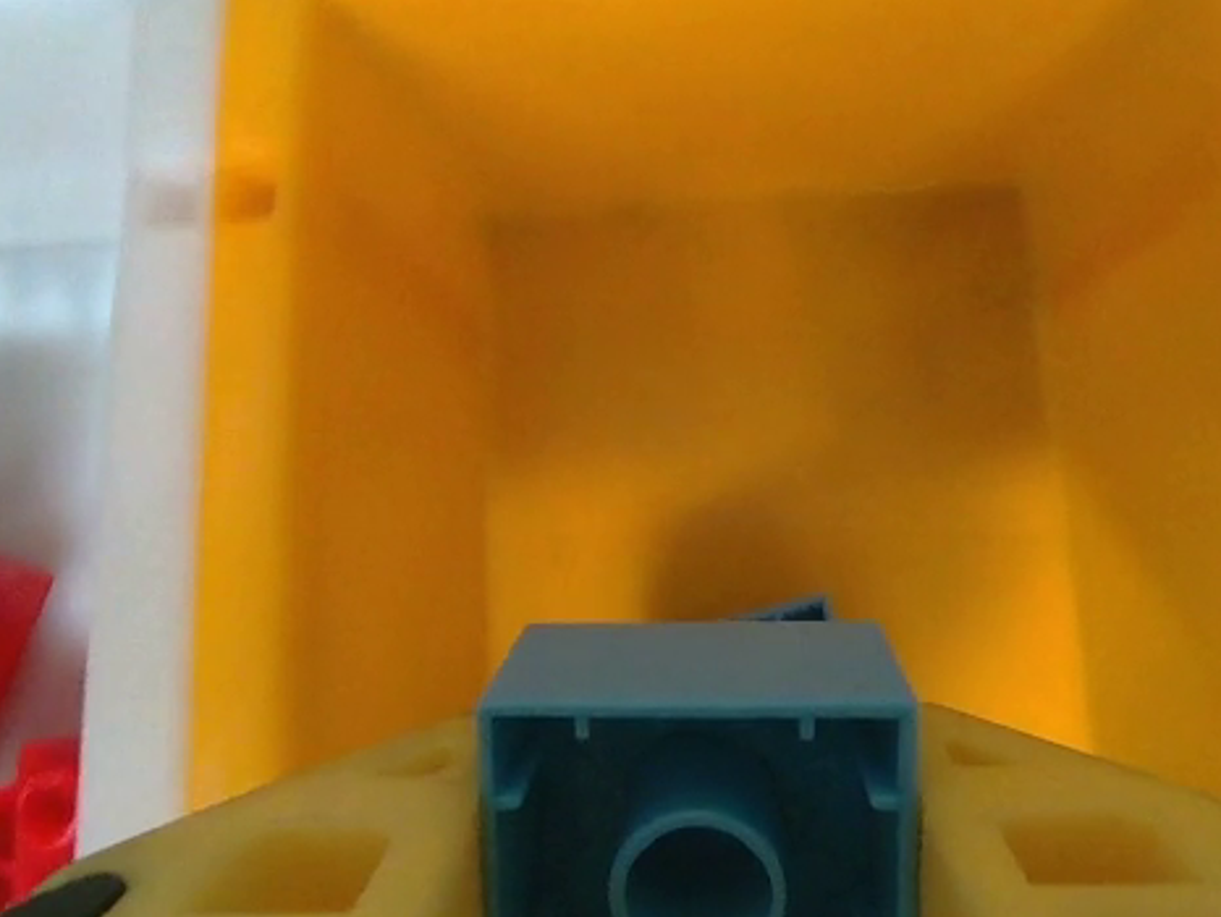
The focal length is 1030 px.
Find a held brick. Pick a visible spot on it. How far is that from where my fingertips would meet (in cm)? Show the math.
Where the fingertips would meet: pixel (696, 755), depth ≈ 9.3 cm
Held brick: pixel (698, 784), depth ≈ 7.3 cm
Forward = object depth − fingertip depth = 7.3 − 9.3 = -2.0 cm
Right of the fingertips ≈ 0.0 cm
Down from the fingertips ≈ -0.6 cm
Total distance = √(forward² + right² + down²) = √((-2.0)² + 0.0² + (-0.6)²) = 2.1 cm
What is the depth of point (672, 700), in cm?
7.4
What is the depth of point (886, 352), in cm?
17.9
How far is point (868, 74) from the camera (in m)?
0.142
